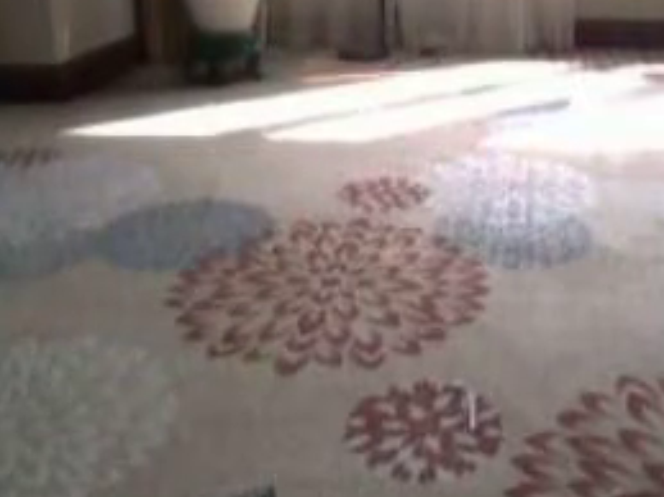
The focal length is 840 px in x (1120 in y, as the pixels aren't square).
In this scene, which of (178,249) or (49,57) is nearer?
(178,249)

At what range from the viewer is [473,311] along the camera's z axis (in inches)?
54.37

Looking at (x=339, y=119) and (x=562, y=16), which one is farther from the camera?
(x=562, y=16)

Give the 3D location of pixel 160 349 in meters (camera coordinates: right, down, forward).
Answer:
(-0.261, 0.117, 1.332)

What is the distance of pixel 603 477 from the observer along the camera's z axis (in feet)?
3.241

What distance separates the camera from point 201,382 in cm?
124.3

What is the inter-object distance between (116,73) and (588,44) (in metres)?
1.881

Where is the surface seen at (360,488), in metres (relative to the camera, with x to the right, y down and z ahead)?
(0.037, 0.215, 1.007)

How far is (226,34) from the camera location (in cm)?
293.3

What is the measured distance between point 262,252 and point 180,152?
26.83 inches

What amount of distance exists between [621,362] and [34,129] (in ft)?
6.138

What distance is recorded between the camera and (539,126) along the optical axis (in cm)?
234.6

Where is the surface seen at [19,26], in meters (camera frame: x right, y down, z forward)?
(-0.998, -0.541, 2.814)

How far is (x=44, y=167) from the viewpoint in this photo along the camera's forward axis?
2.175m

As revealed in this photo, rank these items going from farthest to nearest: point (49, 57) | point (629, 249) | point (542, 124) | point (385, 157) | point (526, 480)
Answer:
point (49, 57), point (542, 124), point (385, 157), point (629, 249), point (526, 480)

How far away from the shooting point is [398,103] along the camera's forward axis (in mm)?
2643

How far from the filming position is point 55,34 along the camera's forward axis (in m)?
2.807

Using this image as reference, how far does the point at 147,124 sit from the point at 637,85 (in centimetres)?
159.8

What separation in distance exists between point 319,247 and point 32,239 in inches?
23.20

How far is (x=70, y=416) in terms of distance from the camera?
118.7 cm

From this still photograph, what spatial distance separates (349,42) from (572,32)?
921 mm

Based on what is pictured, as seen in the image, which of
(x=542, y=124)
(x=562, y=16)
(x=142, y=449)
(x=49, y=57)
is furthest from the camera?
(x=562, y=16)

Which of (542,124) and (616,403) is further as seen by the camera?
(542,124)
